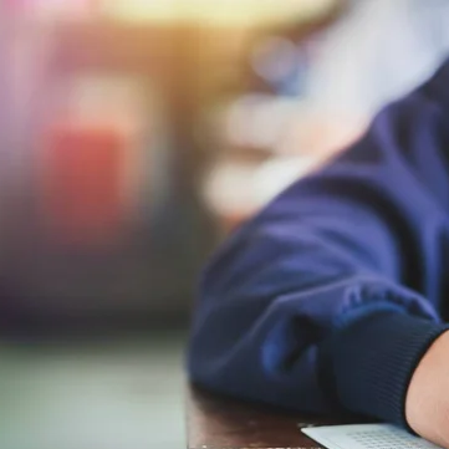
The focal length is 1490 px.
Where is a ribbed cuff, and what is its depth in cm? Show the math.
Location: (381, 361)
Edge pixels: (351, 411), (409, 315)
Span in the image = √((409 - 351)² + (411 - 315)²) = 112 px
Physical span ≈ 5.6 cm
Distance from the camera = focal length · physical span / span in the image = 1490 · 5.6 / 112 = 74.5 cm
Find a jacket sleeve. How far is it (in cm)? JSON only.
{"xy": [352, 264], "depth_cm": 83.8}
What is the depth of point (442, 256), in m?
0.931
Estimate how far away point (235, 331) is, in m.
0.824
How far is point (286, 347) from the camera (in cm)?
79.3
